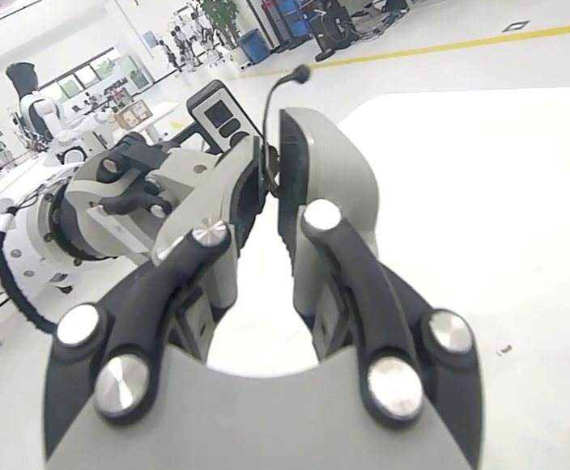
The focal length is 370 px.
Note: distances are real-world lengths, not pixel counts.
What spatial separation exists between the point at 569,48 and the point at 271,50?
390.4cm

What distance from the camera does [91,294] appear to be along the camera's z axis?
238.0cm

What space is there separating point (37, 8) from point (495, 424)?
7513 millimetres

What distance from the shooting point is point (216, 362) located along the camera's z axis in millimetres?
444

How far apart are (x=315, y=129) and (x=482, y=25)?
10.067 feet

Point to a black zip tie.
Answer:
(303,74)

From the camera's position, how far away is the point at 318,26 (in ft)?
11.904

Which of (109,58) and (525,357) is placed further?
(109,58)

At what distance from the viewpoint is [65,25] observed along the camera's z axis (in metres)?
5.285

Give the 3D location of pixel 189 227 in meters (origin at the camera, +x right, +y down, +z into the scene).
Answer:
(-0.024, -0.003, 0.092)

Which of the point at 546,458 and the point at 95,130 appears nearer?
the point at 546,458

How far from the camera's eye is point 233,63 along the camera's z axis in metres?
5.292

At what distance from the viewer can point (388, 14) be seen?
3539 millimetres

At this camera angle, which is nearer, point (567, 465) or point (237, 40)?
point (567, 465)

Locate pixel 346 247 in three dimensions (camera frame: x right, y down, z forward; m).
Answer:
(0.013, 0.002, 0.083)

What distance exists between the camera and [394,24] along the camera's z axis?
3373mm

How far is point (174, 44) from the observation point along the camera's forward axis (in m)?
5.580

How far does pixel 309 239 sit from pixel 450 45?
2.942m
